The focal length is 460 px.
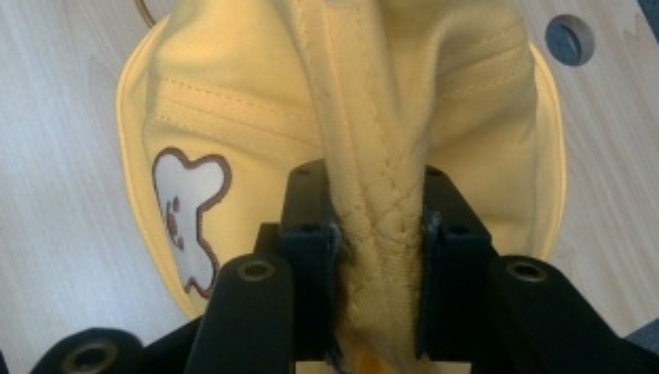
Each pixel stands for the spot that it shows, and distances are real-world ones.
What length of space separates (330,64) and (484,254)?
0.137 feet

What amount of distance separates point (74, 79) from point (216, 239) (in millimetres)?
295

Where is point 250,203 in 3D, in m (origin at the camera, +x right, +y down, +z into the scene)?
(-0.019, 0.004, 0.110)

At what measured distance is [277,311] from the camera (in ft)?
0.21

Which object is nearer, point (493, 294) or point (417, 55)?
point (493, 294)

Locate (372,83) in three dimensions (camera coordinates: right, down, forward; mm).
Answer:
(8, -18, 81)

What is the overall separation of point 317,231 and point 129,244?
0.29 metres

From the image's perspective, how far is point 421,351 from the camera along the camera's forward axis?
86 millimetres

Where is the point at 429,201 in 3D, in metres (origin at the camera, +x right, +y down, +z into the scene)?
(0.019, 0.003, 0.088)

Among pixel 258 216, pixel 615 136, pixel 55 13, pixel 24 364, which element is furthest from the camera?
pixel 615 136

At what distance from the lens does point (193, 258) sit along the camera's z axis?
0.12 metres

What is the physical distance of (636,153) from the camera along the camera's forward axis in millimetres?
419

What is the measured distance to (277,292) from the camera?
67 millimetres

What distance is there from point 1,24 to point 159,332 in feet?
0.85

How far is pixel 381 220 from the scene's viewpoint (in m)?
0.08

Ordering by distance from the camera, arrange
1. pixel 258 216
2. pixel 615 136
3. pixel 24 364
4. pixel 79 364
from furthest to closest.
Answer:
pixel 615 136, pixel 24 364, pixel 258 216, pixel 79 364

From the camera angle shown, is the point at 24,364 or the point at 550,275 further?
the point at 24,364

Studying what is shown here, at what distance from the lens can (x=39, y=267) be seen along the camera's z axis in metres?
0.32

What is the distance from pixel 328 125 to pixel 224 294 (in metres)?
0.04

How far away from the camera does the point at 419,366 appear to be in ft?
0.29

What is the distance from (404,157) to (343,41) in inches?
0.91

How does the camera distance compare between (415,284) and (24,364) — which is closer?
(415,284)

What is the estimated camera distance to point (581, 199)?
0.40m
